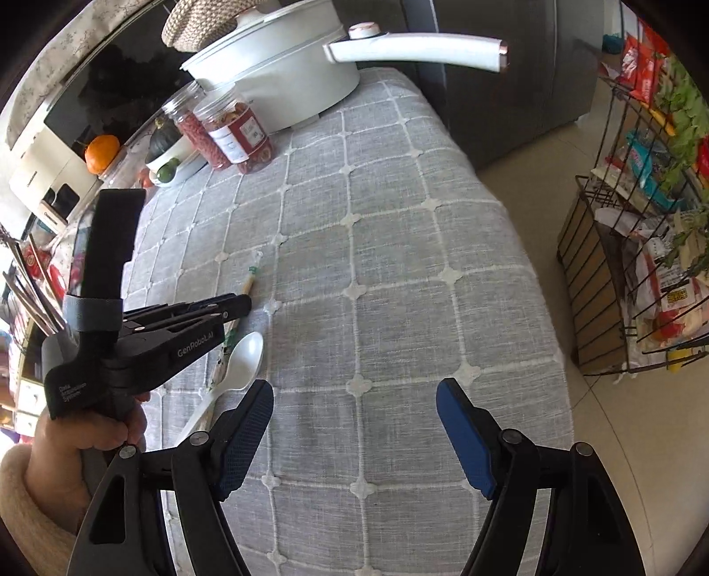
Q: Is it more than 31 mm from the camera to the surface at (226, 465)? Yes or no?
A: yes
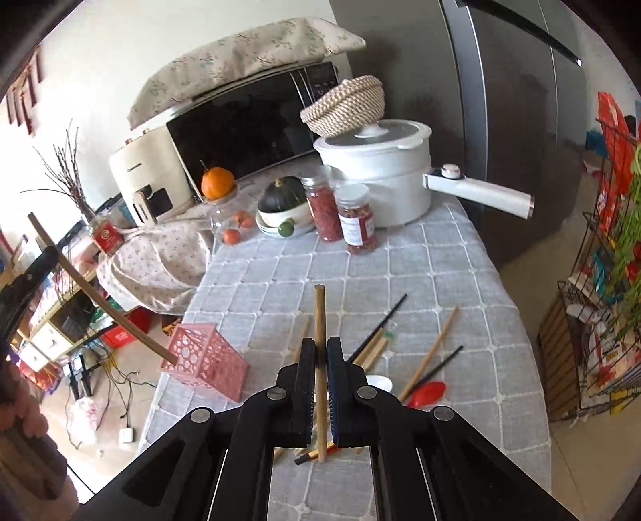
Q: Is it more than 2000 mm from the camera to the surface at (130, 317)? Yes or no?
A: no
